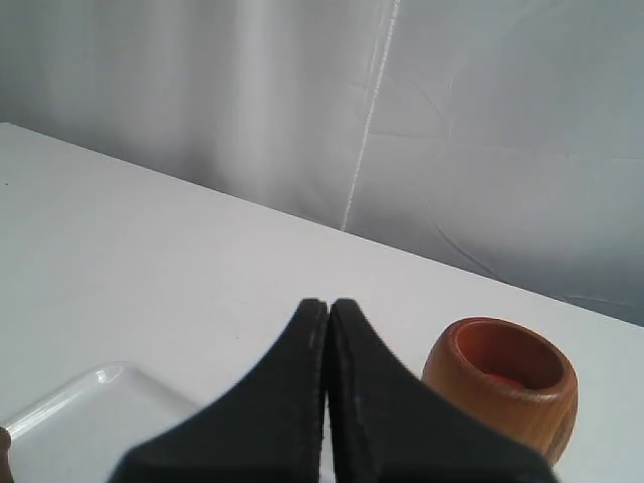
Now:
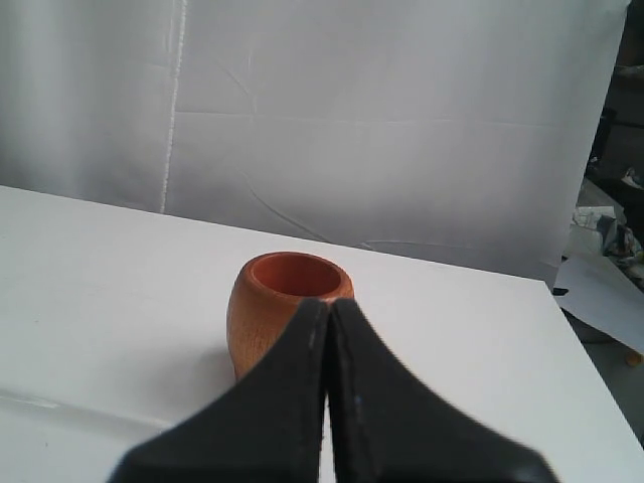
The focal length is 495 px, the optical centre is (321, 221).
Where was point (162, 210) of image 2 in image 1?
[343, 229]
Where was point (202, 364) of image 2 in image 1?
hidden
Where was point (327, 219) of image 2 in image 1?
[518, 261]
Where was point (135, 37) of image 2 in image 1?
[339, 59]
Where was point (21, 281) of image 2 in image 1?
[218, 292]
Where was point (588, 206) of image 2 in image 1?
out of view
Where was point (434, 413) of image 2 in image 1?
on the gripper
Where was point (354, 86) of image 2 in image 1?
[574, 115]
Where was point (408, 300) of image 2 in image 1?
[624, 383]
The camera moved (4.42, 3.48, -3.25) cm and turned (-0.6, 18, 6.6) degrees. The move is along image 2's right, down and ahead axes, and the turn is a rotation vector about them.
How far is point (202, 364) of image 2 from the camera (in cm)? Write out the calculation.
Match in image 1: hidden, so can't triangulate
Depth: about 44.8 cm
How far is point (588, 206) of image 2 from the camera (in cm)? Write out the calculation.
Match in image 1: out of view, so can't triangulate
Depth: about 284.7 cm
